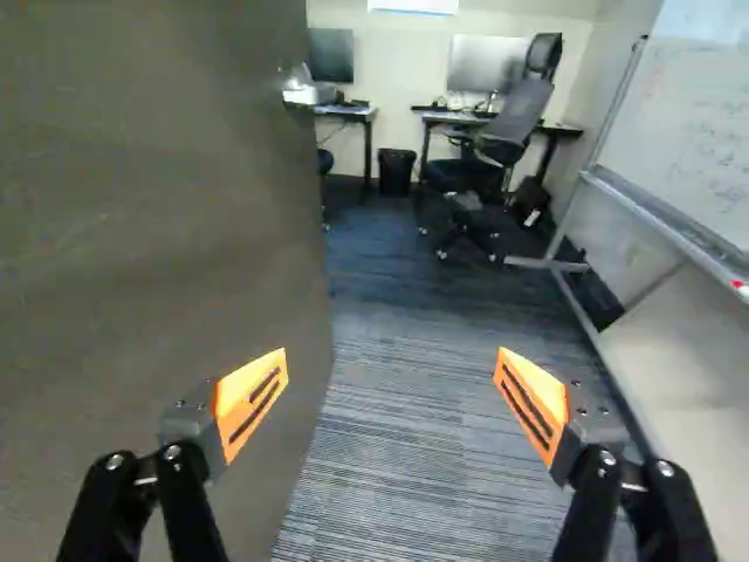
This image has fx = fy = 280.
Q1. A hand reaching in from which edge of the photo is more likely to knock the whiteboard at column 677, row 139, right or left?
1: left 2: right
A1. 2: right

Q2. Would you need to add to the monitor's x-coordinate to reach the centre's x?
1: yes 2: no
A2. 2: no

